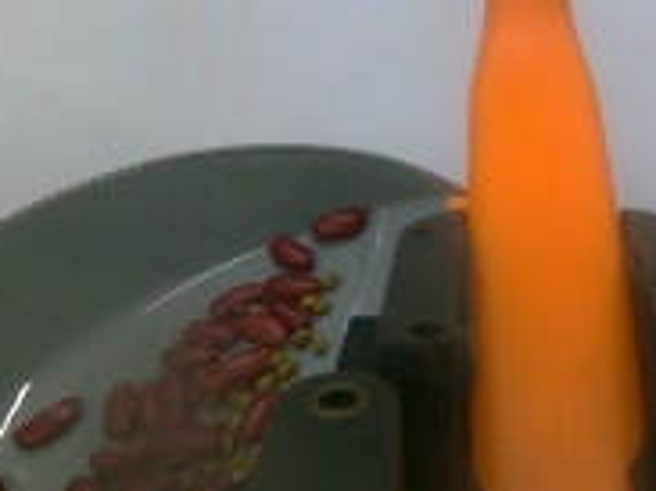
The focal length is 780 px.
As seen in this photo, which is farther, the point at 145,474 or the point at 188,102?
the point at 188,102

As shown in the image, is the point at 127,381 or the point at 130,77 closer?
the point at 127,381

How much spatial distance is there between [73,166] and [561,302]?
23.6cm

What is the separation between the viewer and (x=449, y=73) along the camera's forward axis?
0.902 ft

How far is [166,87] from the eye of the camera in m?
0.312

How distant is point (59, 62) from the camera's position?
342 mm

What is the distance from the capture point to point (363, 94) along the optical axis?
27.9 centimetres

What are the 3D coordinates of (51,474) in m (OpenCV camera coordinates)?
(-0.066, 0.056, 0.209)

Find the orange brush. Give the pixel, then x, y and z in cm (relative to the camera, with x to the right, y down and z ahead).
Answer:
(535, 270), at (2.7, 0.3, 9.6)

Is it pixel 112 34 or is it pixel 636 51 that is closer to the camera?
pixel 636 51

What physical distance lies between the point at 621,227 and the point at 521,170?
0.056 ft

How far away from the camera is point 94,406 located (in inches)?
8.54

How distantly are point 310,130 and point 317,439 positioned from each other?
0.214 m

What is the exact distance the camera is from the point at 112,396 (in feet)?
0.711

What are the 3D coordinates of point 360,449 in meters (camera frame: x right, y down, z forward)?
(0.003, 0.017, 0.065)

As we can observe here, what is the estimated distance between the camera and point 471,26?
28.9 cm

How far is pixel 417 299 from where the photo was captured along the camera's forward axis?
0.086m

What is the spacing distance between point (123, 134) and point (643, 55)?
188 mm
